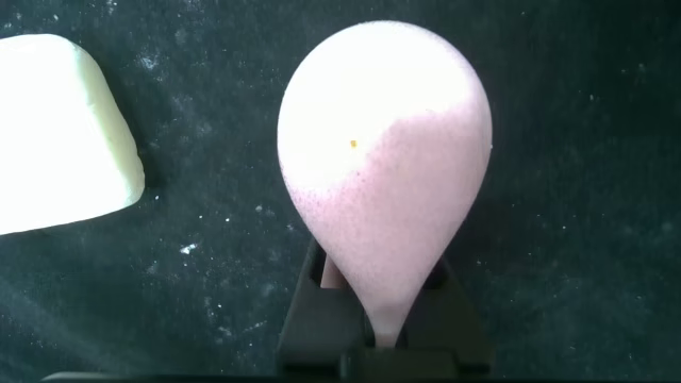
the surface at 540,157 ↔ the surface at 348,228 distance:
8.5 centimeters
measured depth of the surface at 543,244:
13.6 centimeters
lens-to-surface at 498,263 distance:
14.1 centimeters
